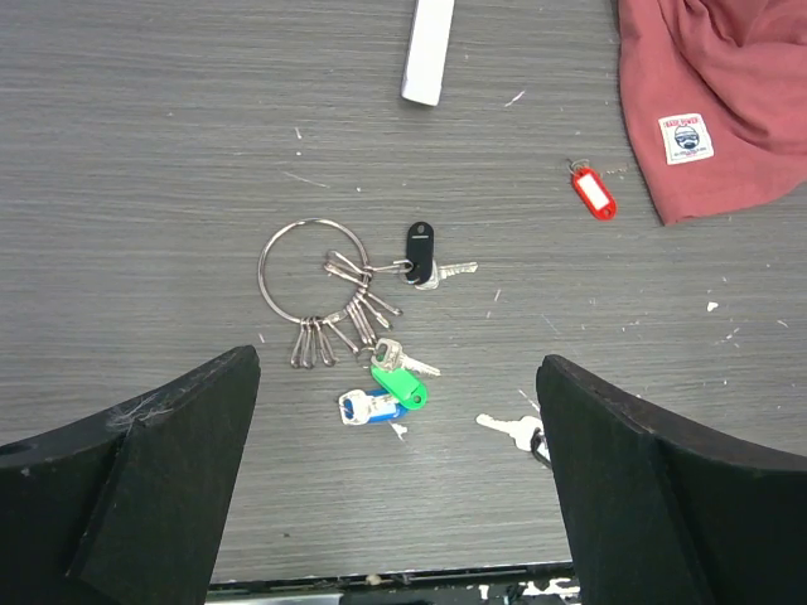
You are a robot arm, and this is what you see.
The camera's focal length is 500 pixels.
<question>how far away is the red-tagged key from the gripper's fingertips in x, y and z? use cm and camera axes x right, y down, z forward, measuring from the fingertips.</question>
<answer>15.5, -11.9, 26.0</answer>
